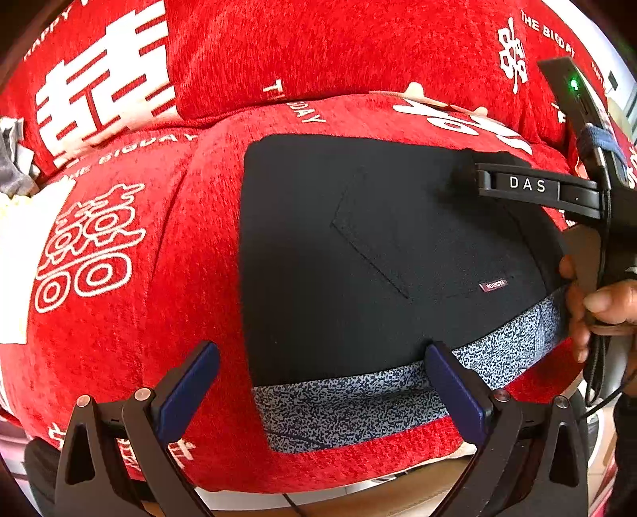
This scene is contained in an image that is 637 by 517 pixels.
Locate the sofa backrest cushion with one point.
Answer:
[318, 51]

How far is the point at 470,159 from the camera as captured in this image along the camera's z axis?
0.546ft

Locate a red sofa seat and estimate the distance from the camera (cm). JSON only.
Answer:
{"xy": [191, 246], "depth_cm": 19.8}

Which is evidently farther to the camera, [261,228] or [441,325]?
[261,228]

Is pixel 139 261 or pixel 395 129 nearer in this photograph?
pixel 139 261

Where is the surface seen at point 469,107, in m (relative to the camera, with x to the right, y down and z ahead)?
(0.334, -0.366, 0.380)

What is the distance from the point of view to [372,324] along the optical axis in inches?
4.47

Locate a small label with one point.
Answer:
[493,284]

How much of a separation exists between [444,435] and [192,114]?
0.570 metres

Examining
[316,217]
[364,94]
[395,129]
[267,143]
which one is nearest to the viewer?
[316,217]

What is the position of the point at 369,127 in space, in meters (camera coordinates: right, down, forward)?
(0.068, -0.199, 0.294)

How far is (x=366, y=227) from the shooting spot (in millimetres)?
134

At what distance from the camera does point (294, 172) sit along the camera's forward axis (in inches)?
5.97

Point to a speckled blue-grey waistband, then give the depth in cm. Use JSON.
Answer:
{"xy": [358, 405], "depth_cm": 10.4}

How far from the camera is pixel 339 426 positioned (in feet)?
0.334

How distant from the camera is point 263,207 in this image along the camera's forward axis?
5.61 inches

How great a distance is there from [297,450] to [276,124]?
365 millimetres

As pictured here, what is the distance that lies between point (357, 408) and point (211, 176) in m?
0.265

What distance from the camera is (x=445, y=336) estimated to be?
0.112 m

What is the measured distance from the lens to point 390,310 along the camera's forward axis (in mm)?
116

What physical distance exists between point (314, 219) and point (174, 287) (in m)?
0.137
